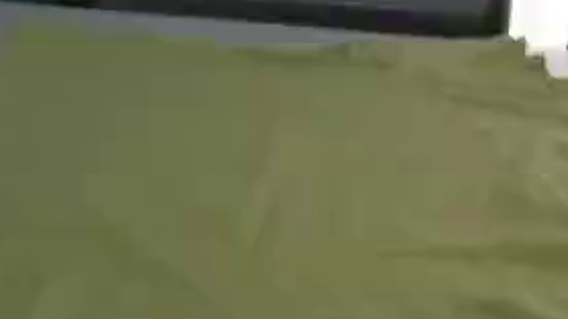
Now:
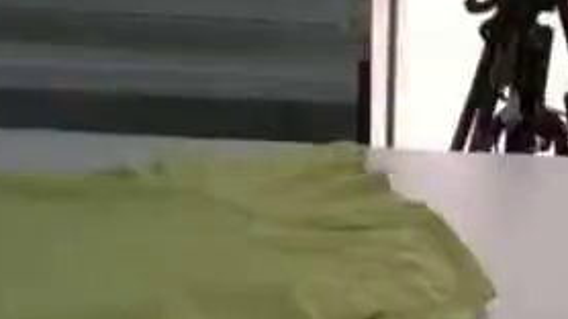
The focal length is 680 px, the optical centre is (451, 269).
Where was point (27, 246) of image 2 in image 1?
[286, 104]
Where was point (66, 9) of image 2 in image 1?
out of view
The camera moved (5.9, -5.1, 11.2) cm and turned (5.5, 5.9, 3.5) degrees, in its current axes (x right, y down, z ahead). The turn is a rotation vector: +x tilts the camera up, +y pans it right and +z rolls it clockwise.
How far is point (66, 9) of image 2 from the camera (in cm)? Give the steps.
Same point in image 1: out of view, so can't triangulate
Depth ≈ 127.8 cm
